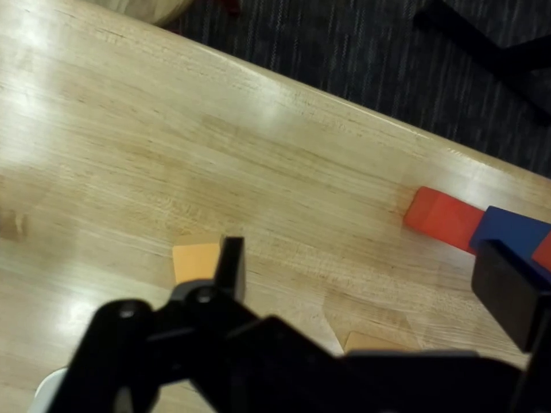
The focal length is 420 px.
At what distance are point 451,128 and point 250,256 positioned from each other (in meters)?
1.172

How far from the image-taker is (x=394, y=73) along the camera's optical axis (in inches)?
52.03

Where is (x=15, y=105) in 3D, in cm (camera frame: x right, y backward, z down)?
(-21.8, -35.8, -8.5)

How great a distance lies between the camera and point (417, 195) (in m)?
0.368

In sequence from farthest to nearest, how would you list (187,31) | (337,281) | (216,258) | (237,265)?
(187,31) > (337,281) > (216,258) > (237,265)

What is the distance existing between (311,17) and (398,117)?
414mm

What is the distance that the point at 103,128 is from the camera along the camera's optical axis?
361mm

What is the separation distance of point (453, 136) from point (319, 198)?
1.142 m

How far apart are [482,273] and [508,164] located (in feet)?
0.886

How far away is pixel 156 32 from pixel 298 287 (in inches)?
9.90

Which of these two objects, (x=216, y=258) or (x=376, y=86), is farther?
(x=376, y=86)

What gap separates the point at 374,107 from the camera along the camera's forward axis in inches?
52.81

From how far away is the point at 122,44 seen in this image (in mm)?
348

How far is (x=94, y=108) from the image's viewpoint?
0.358m

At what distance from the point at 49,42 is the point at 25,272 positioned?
192mm

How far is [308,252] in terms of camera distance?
1.259ft

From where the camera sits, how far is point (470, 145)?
1.359 m

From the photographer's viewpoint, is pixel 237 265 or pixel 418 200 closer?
pixel 237 265

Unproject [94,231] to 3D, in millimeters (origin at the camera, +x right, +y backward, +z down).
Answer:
(-153, -360, 21)

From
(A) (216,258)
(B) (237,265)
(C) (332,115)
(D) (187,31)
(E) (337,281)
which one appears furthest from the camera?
(D) (187,31)

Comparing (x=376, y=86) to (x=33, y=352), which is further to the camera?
(x=376, y=86)

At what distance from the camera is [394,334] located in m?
0.406

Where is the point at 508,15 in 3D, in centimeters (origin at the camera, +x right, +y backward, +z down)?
(73.5, -131.7, -60.3)
